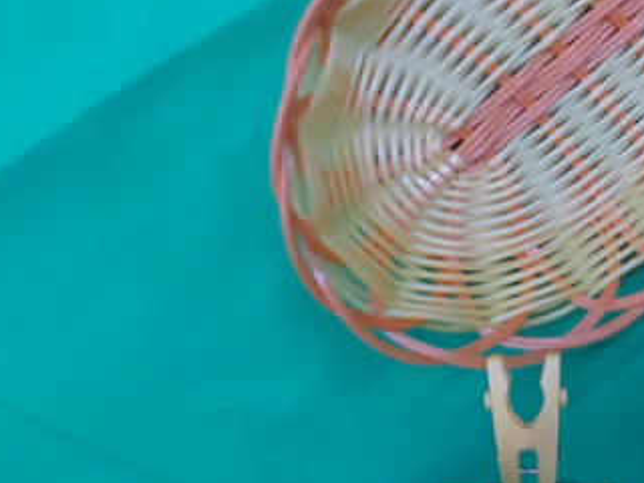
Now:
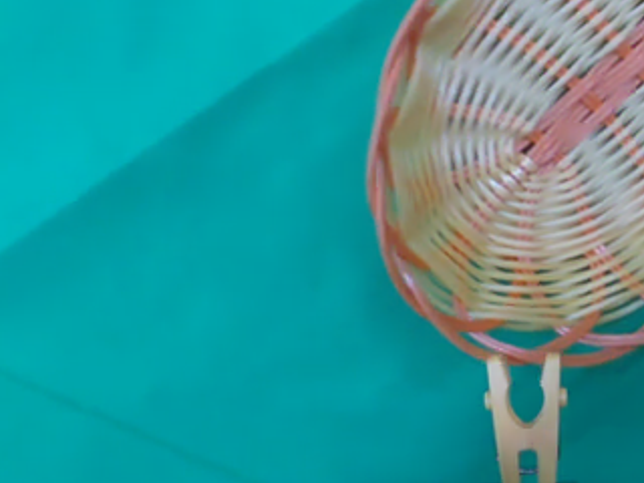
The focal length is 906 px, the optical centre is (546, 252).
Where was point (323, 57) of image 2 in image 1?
[242, 44]
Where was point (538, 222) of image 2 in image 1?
[468, 221]
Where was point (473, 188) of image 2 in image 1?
[398, 183]
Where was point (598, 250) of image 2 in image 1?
[530, 252]
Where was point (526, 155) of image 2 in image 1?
[454, 152]
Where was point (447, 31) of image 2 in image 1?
[365, 19]
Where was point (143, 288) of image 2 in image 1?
[51, 277]
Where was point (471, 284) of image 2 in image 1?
[392, 282]
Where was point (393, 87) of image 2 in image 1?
[301, 71]
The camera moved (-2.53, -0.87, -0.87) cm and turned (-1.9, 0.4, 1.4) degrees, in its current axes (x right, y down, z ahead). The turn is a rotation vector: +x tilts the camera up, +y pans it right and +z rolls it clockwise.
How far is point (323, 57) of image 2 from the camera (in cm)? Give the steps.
Same point in image 1: (242, 44)
Lens distortion: small
With the camera's turn undone = (242, 44) rotated by (1.9, -0.4, -1.4) degrees = (227, 19)
Shift in x = 227 − 323 = -96 px
Pixels from centre = 227 − 546 = -319 px
Depth = (focal length × move right − pixels from centre × move ahead) / shift = (906 × (-2.53) − (-319) × (-0.87)) / (-96) = (-2292.18 − 277.53) / (-96) = -2569.71 / (-96) = 26.8 cm
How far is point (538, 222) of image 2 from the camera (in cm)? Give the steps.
Same point in image 1: (468, 221)
Lens distortion: small
With the camera's turn undone = (468, 221) rotated by (1.9, -0.4, -1.4) degrees = (460, 193)
Shift in x = 460 − 538 = -78 px
Pixels from centre = 460 − 546 = -86 px
Depth = (focal length × move right − pixels from centre × move ahead) / shift = (906 × (-2.53) − (-86) × (-0.87)) / (-78) = (-2292.18 − 74.82) / (-78) = -2367 / (-78) = 30.3 cm
